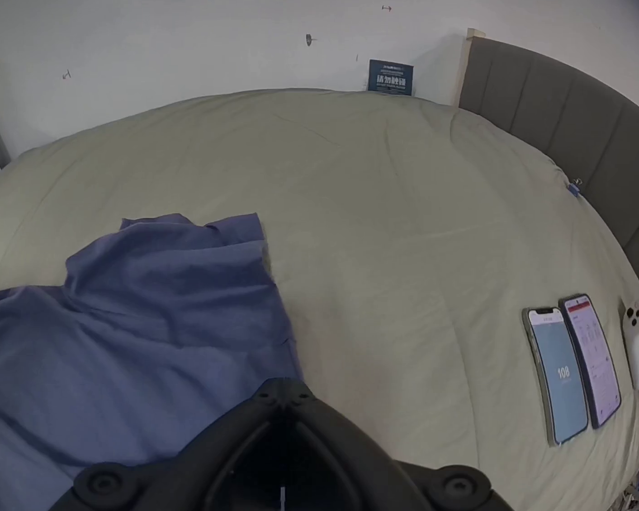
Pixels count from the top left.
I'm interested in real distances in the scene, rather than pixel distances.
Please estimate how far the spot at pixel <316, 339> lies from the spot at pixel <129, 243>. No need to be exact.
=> Approx. 182 mm.
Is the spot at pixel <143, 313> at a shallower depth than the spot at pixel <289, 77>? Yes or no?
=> Yes.
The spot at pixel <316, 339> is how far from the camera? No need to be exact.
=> Approx. 180 mm.
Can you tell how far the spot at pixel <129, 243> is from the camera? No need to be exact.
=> Approx. 186 mm.
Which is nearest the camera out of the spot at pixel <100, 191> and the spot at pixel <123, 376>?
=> The spot at pixel <123, 376>.
